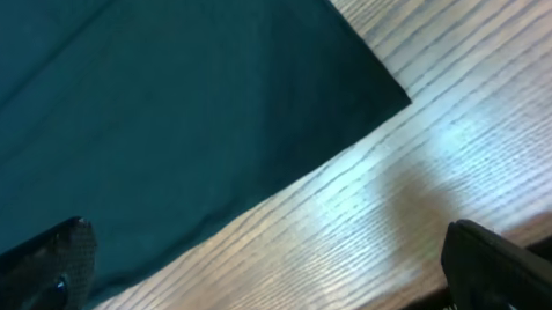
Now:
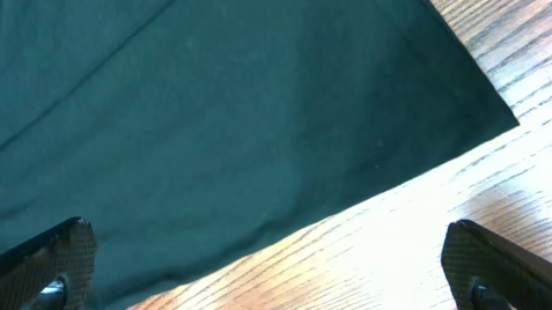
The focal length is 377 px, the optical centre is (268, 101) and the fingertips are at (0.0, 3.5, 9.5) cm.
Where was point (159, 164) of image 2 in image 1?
[96, 168]
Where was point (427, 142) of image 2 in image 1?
[339, 125]
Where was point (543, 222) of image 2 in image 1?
[442, 186]
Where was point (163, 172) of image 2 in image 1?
[101, 176]
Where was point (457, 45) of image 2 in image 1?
[356, 38]
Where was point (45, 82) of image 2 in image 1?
out of view
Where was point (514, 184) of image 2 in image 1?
[415, 156]
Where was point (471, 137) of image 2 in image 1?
[374, 117]
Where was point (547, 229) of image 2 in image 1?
[446, 192]
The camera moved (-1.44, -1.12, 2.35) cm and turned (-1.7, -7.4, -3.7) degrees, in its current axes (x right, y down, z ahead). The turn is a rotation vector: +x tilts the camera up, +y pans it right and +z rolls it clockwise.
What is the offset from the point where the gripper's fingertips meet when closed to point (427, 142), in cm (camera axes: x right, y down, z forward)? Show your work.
Same point in image 1: (339, 125)
Lens distortion: small
Corrected for the turn = (339, 125) rotated by (1.7, 7.4, 3.7) degrees = (389, 121)
Shift in x = 389 - 427 = -38 px
Pixels from centre = 389 - 268 = 121 px
Depth = (focal length * move right - pixels from centre * move ahead) / shift = (377 * (-1.44) - 121 * 2.35) / (-38) = (-542.88 - 284.35) / (-38) = -827.23 / (-38) = 21.8 cm
Right of the camera = (x - centre x) * depth / focal length = (427 - 268) * 21.8 / 377 = 9.2 cm
Down from the camera = (y - centre y) * depth / focal length = (142 - 101) * 21.8 / 377 = 2.4 cm
From the fingertips = (right, down, depth) - fingertips = (9.2, 2.4, 21.8) - (0.0, 3.5, 9.5) = (9.2, -1.1, 12.3) cm
Between the fingers? no
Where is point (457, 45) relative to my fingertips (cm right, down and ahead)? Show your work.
Same point in image 1: (356, 38)
Lens distortion: small
Corrected for the turn = (356, 38) rotated by (1.7, 7.4, 3.7) degrees = (414, 31)
Shift in x = 414 - 457 = -43 px
Pixels from centre = 414 - 268 = 146 px
Depth = (focal length * move right - pixels from centre * move ahead) / shift = (377 * (-1.44) - 146 * 2.35) / (-43) = (-542.88 - 343.1) / (-43) = -885.98 / (-43) = 20.6 cm
Right of the camera = (x - centre x) * depth / focal length = (457 - 268) * 20.6 / 377 = 10.3 cm
Down from the camera = (y - centre y) * depth / focal length = (45 - 101) * 20.6 / 377 = -3.1 cm
From the fingertips = (right, down, depth) - fingertips = (10.3, -3.1, 20.6) - (0.0, 3.5, 9.5) = (10.3, -6.6, 11.1) cm
Between the fingers? no
